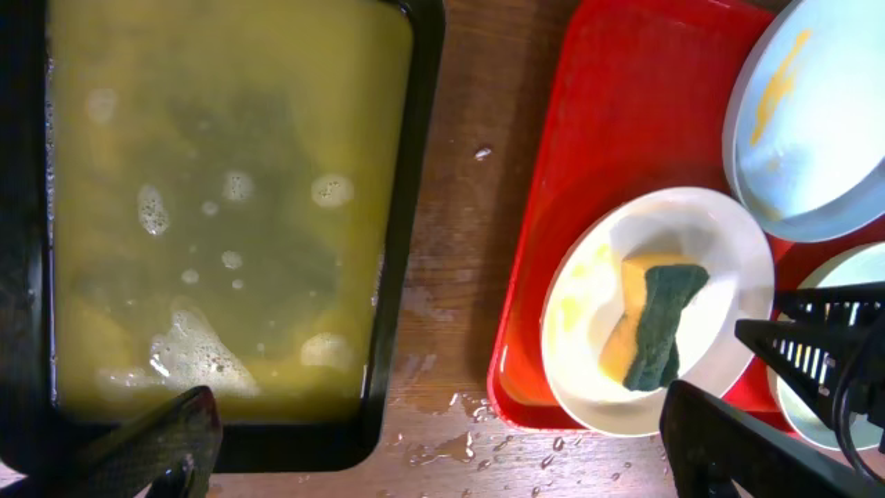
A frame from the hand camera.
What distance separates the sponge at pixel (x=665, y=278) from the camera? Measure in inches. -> 11.5
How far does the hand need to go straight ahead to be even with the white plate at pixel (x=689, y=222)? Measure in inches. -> 8.8
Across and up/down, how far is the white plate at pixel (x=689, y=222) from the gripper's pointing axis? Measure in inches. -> right: 6.9 / down: 1.9
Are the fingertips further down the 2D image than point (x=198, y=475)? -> no
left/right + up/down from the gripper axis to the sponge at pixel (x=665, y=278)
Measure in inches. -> right: 5.7 / down: 2.9
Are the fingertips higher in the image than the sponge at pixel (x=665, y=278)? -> no
